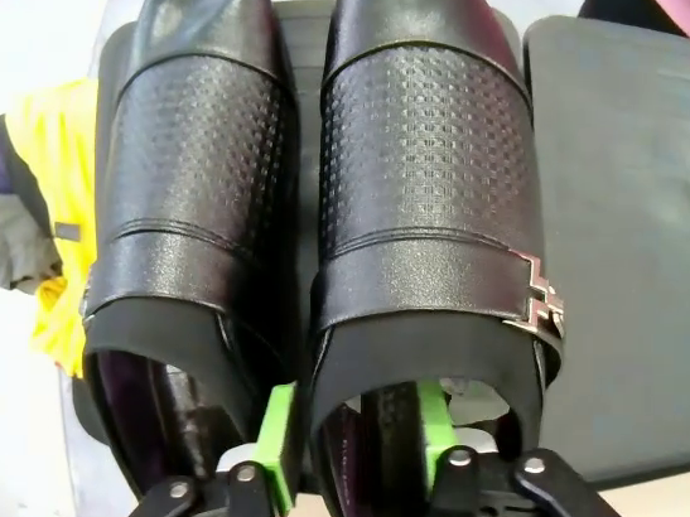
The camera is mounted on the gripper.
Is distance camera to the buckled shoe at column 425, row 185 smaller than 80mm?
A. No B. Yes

A

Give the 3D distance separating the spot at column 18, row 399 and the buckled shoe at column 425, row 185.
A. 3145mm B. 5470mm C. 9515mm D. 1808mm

D

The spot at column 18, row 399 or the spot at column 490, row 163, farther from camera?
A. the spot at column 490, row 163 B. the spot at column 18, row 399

B

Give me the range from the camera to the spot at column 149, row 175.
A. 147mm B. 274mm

A

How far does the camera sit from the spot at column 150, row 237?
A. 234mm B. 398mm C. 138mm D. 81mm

C

